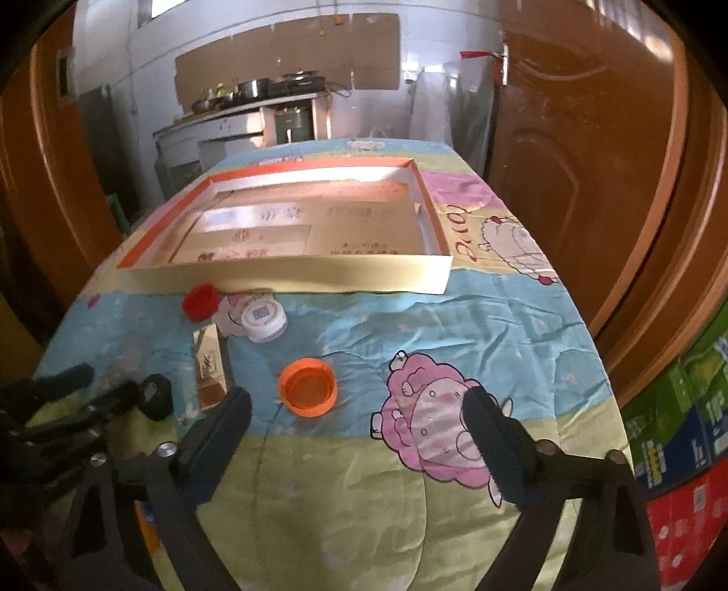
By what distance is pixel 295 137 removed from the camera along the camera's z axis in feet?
4.926

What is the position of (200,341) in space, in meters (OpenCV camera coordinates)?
(-0.098, 0.019, 0.154)

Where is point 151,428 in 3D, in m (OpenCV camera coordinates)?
(-0.128, 0.072, 0.127)

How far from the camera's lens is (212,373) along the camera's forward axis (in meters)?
0.138

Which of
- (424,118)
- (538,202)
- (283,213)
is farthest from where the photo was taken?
(424,118)

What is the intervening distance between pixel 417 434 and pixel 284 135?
1.867 metres

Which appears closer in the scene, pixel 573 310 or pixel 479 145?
pixel 573 310

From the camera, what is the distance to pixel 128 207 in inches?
74.10

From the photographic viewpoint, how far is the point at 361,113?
5.505 ft

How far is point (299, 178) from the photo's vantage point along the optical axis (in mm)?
347

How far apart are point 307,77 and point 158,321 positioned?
1687 millimetres

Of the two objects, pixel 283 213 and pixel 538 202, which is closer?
pixel 283 213

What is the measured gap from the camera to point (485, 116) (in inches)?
43.24

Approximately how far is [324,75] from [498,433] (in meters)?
2.235

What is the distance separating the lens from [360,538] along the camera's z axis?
0.308 feet

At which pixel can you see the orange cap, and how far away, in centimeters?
[308, 387], 14.3 centimeters

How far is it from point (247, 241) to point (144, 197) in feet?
9.612

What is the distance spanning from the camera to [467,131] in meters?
1.293
